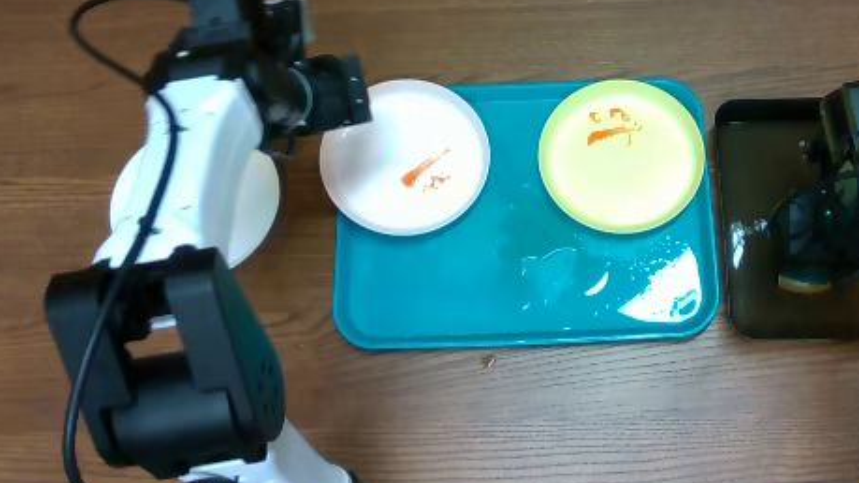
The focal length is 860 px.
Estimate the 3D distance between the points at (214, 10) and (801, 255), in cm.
54.7
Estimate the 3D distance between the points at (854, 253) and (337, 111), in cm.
49.0
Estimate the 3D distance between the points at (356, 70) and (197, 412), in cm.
41.8
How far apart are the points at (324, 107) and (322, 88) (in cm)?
1.7
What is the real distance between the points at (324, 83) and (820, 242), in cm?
48.2
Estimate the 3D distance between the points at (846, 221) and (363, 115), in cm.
44.8
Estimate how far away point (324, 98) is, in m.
0.792
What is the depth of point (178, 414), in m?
0.470
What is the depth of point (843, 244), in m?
0.760
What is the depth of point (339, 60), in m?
0.817
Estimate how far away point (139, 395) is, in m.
0.473
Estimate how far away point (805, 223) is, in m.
0.796
